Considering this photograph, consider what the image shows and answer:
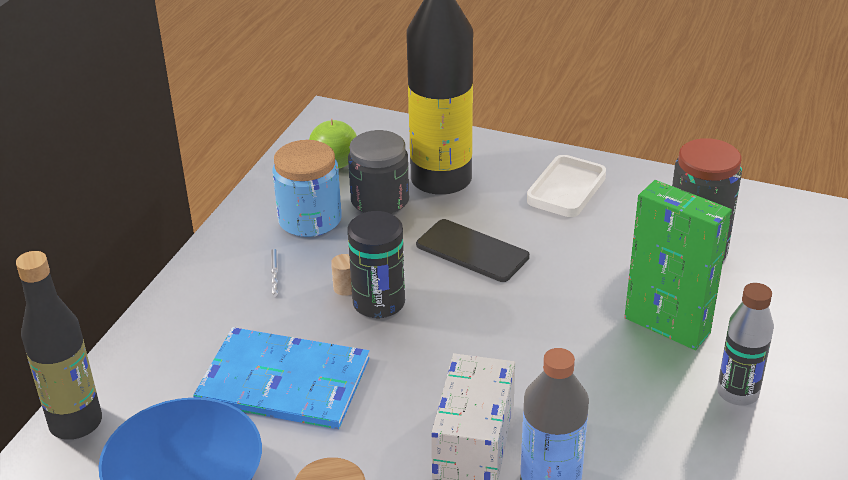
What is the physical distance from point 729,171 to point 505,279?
0.307 metres

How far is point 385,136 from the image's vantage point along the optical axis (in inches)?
64.91

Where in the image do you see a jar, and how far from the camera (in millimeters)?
(307, 188), 1574 millimeters

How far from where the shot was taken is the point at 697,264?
137.0 cm

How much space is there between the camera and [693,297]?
1399 millimetres

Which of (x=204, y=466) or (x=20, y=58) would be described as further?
(x=20, y=58)

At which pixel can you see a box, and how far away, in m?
(473, 419), 1.261 m

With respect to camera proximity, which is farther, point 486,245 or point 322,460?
point 486,245

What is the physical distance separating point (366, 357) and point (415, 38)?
42.9 cm

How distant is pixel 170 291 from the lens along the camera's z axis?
5.065ft

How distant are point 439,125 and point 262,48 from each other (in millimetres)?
1842

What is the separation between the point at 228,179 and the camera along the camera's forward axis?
2.869 m

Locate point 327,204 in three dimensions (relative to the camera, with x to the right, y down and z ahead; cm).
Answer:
(-12.8, -4.7, 160.3)

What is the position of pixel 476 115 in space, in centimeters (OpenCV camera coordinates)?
(13.3, -31.6, 307.5)

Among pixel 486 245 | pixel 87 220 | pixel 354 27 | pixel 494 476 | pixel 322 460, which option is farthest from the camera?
pixel 354 27

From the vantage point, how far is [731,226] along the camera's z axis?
1.538m

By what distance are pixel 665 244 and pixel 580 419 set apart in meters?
0.286

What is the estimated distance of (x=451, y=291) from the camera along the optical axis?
1534 mm

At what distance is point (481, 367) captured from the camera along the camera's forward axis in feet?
4.339
